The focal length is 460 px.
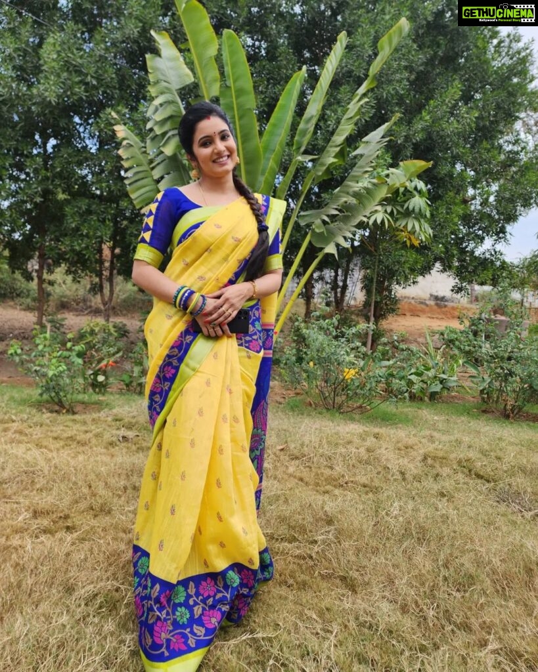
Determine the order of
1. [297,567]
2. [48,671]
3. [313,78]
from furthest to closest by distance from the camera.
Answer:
[313,78], [297,567], [48,671]

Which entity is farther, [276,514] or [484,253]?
[484,253]

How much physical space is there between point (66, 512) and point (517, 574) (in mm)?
2168

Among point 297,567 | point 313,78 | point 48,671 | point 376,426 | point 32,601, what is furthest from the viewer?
point 313,78

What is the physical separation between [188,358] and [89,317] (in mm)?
10920

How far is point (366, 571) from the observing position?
1980 millimetres

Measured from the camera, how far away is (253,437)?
1.80 metres

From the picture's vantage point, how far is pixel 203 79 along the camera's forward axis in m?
3.95

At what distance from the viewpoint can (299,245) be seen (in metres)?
7.34

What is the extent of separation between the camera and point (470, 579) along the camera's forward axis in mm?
1923

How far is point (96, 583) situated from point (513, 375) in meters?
4.55

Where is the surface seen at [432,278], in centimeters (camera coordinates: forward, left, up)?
(1566, -557, 196)

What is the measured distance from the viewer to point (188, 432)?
1485 millimetres

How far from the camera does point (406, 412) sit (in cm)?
501

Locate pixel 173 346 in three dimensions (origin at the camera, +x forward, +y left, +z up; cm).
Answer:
(158, 33, -3)

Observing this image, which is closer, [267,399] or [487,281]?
[267,399]

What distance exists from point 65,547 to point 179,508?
0.93 m

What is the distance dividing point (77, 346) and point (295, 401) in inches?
94.7

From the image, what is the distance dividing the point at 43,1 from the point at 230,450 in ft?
24.3

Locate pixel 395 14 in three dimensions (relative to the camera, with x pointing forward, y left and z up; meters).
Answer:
(6.25, -1.72, 4.37)

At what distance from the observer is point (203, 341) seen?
5.16ft

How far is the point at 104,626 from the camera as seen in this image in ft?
5.23

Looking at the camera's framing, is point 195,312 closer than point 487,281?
Yes
